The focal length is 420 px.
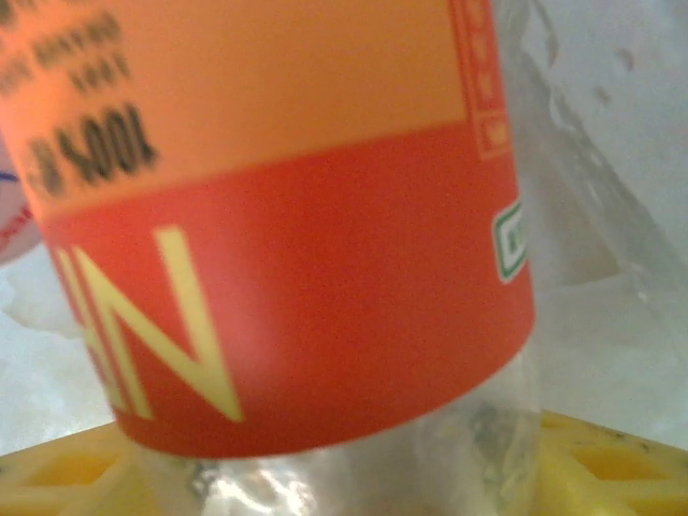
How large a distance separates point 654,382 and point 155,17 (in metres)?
0.120

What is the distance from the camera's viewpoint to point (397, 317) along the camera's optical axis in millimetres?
50

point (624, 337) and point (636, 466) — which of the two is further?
point (624, 337)

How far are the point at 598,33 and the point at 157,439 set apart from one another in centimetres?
11.2

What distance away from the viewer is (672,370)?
0.097 meters

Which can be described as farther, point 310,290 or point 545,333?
point 545,333

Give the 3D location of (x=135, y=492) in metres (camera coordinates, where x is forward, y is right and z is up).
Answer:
(0.063, -0.031, -0.035)

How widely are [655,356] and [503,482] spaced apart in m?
0.061

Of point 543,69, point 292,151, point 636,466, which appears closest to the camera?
point 292,151

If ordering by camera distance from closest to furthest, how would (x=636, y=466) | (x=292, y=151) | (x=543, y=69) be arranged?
(x=292, y=151), (x=636, y=466), (x=543, y=69)

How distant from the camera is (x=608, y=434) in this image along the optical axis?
0.073 m

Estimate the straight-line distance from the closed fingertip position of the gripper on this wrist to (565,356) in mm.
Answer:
52

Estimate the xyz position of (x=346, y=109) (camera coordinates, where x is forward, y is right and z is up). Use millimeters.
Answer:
(45, 0, 16)

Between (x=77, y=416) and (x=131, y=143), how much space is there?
78 millimetres

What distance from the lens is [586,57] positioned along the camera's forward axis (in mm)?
90

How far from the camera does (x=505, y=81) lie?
0.295 ft

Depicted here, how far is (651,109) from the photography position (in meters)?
0.091

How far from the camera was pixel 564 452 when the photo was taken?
0.221 feet

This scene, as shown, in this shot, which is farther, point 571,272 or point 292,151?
point 571,272

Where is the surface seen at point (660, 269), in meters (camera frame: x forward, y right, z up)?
(0.095, 0.072, -0.002)

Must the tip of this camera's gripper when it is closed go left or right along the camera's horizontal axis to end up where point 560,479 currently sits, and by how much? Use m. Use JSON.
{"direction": "right", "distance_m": 0.032}

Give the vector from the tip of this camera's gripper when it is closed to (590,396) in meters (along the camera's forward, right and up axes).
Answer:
(0.004, 0.057, 0.004)

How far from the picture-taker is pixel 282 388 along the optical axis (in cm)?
4.9

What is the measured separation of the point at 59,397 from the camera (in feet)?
0.316
